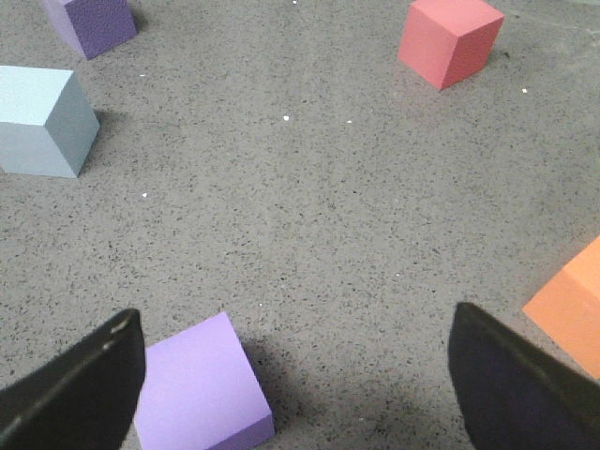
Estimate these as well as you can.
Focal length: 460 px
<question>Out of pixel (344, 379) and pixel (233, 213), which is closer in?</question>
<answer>Pixel (344, 379).</answer>
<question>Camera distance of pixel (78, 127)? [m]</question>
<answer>0.377 m.</answer>
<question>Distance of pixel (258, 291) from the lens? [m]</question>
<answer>0.327 m.</answer>
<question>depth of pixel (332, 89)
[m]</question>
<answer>0.449 m.</answer>
